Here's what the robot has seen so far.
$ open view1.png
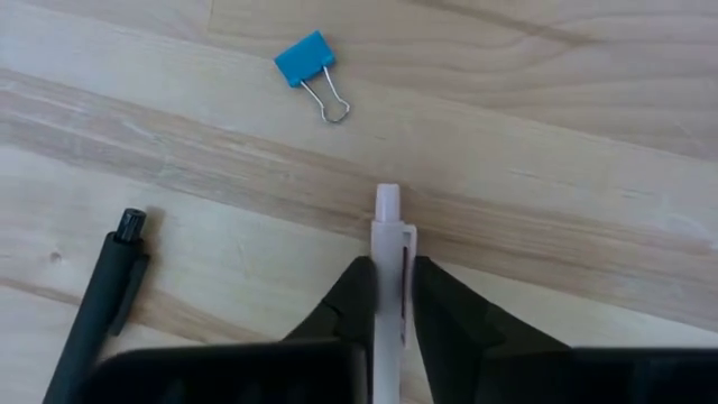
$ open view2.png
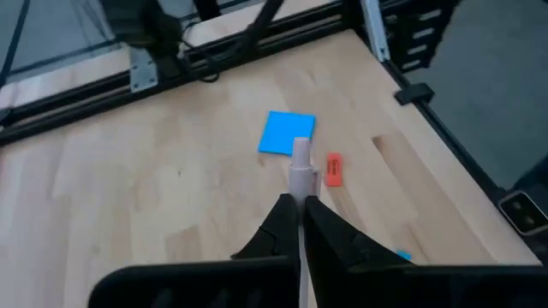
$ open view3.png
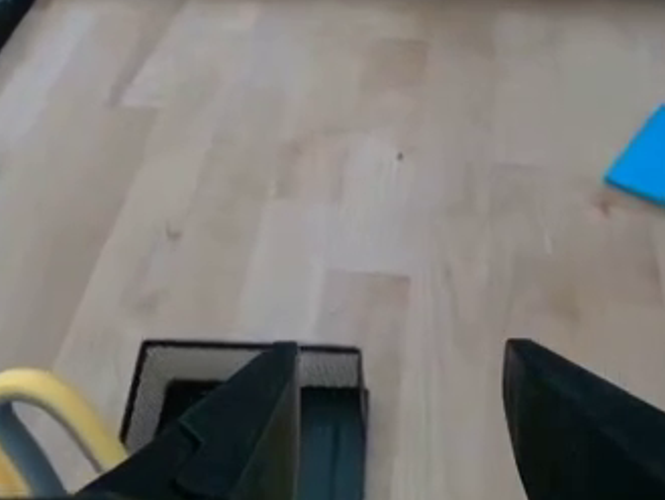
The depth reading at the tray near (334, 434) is 0.32m.
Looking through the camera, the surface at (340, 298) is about 0.37m away.
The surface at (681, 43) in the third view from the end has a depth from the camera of 0.10m.
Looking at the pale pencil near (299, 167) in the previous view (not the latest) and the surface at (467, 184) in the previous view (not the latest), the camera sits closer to the pale pencil near (299, 167) in the previous view (not the latest).
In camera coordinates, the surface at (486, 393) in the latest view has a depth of 0.33m.
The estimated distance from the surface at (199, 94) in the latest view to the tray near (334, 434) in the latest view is 0.28m.
